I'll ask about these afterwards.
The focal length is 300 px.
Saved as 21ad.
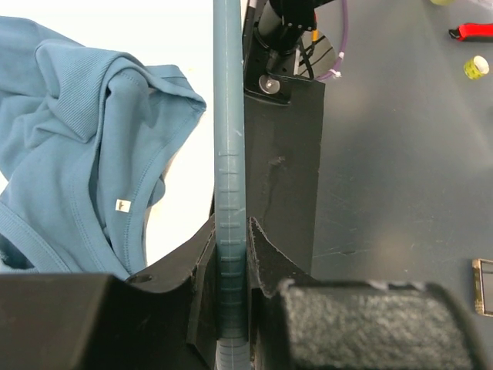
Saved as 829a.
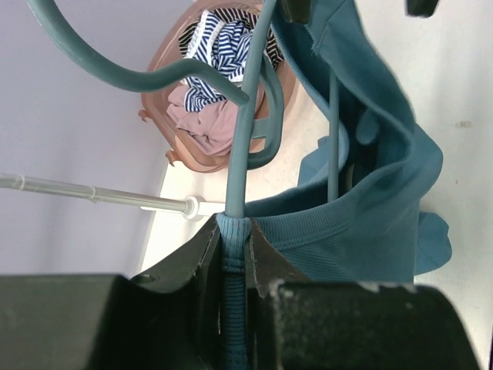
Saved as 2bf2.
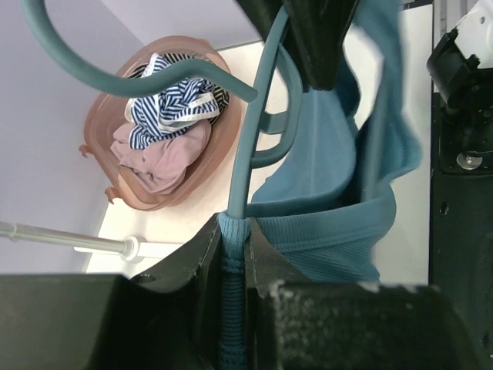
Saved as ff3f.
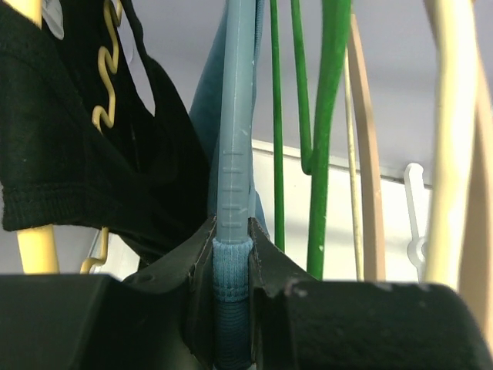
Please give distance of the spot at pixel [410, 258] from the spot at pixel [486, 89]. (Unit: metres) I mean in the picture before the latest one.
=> Approx. 0.234 m.
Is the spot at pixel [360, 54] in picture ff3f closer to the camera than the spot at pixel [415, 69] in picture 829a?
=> Yes.
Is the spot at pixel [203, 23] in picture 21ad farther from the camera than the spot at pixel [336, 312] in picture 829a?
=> Yes.
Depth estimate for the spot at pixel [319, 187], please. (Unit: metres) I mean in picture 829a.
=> Approx. 0.206 m.
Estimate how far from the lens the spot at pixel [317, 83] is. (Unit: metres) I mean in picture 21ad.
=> Approx. 0.442 m.
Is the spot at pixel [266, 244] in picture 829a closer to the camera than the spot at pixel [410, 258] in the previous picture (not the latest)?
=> Yes.
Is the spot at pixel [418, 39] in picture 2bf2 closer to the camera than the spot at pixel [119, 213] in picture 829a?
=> Yes.
